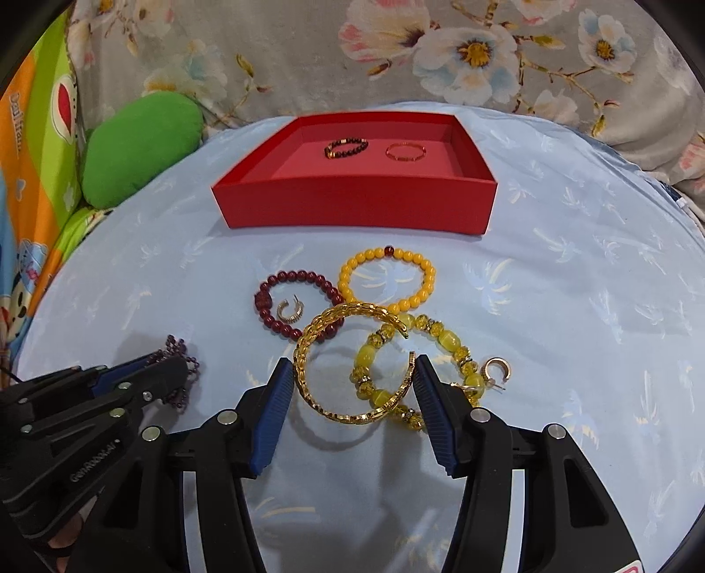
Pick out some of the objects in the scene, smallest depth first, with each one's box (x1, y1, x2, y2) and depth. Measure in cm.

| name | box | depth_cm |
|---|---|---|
| yellow bead bracelet | [350, 313, 511, 431] | 13.1 |
| orange bead bracelet | [338, 246, 436, 315] | 16.7 |
| dark red bead bracelet | [254, 270, 344, 343] | 18.1 |
| red box | [212, 111, 497, 234] | 19.4 |

